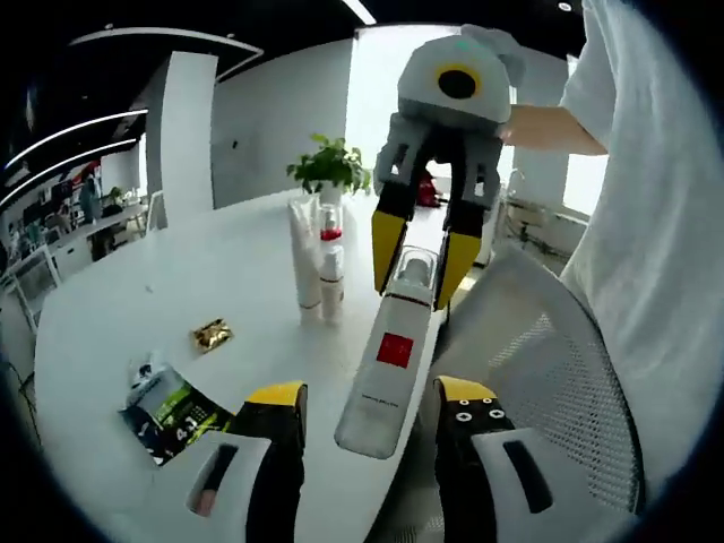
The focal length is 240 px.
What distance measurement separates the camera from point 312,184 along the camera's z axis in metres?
1.035

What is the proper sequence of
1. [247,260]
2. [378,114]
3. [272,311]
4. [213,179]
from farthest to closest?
[213,179] → [378,114] → [247,260] → [272,311]

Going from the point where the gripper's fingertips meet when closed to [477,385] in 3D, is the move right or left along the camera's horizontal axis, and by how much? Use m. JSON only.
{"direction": "right", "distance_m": 0.053}

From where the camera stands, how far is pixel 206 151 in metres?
2.211

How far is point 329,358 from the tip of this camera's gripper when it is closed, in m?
0.190

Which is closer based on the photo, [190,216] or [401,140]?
[401,140]

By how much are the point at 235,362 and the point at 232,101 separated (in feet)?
12.788

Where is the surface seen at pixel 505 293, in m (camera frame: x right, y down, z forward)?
(0.175, 0.028, 0.268)

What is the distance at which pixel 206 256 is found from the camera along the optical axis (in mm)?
562

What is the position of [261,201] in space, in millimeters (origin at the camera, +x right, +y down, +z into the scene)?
(-605, -402, 1249)

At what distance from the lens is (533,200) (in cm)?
193.5

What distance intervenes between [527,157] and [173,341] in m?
2.726

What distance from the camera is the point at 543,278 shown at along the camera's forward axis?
0.718 ft

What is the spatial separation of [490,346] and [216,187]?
406.0 cm

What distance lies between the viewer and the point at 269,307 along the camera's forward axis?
38.7 cm

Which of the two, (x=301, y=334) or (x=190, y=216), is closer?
(x=301, y=334)

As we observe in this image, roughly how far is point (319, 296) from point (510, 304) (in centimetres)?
25.4

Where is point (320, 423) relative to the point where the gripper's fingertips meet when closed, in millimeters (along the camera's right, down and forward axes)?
(-45, 106, 85)

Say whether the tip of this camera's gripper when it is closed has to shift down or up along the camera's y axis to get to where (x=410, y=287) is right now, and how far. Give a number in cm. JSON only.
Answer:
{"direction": "up", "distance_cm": 4.2}

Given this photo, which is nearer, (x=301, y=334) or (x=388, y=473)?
(x=388, y=473)

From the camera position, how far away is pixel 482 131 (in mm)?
139

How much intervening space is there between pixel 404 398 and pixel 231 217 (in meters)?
1.082

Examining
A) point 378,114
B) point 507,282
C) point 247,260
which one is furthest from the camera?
point 378,114

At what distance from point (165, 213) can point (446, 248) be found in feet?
9.870

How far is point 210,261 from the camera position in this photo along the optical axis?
53.1 cm

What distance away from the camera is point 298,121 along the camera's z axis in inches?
95.29

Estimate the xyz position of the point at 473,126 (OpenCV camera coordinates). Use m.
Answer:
(0.075, -0.103, 0.135)
